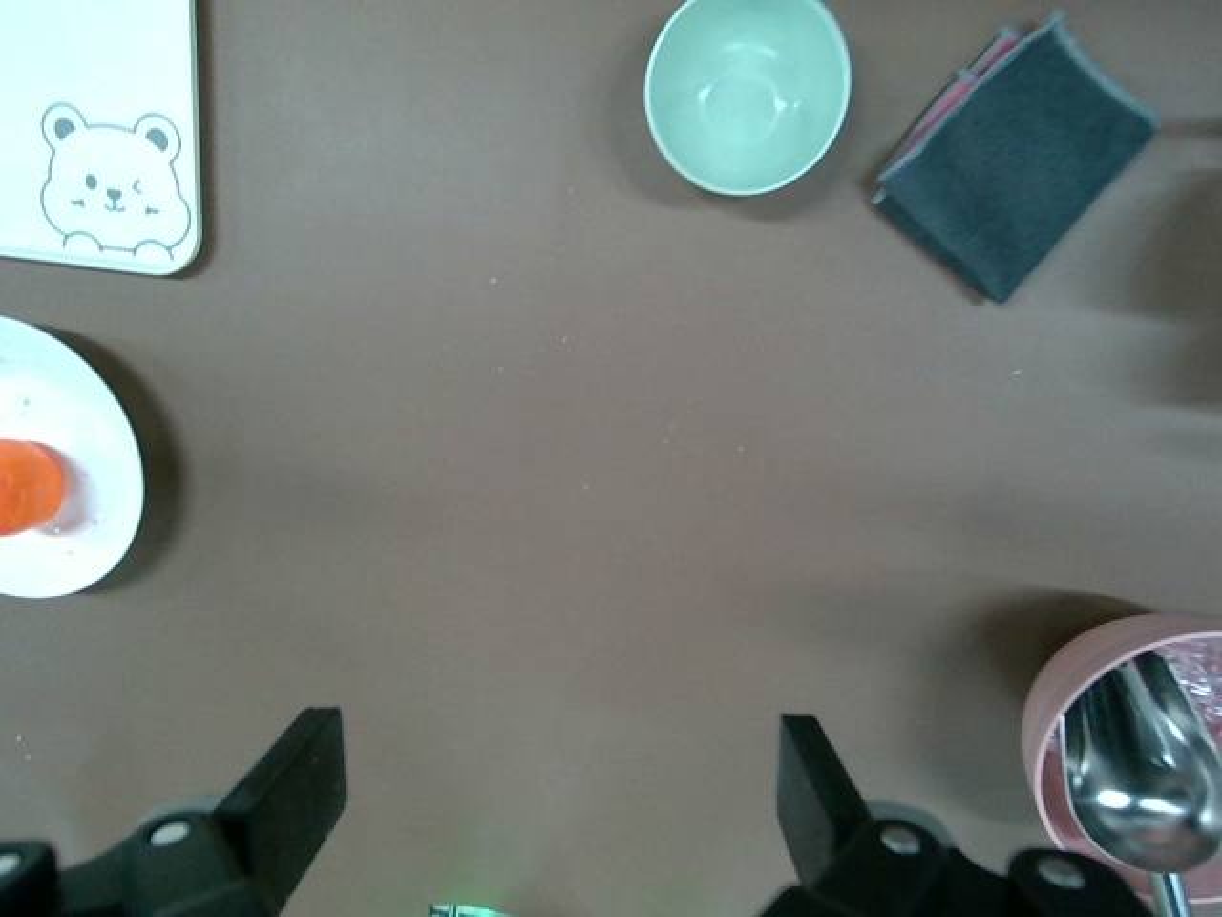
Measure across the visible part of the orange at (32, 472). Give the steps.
Actual size ~ 6.6 cm
Endpoints: (32, 442), (32, 526)
Size in the image = 526 - 442 = 84 px
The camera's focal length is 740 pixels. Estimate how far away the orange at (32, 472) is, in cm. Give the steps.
Depth = focal length * actual size / size in the image = 740 * 6.6 / 84 = 58.1 cm
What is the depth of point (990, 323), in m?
0.507
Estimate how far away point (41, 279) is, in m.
0.565
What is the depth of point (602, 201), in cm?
51.3
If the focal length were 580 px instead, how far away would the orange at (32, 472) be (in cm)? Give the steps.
Depth = focal length * actual size / size in the image = 580 * 6.6 / 84 = 45.6 cm
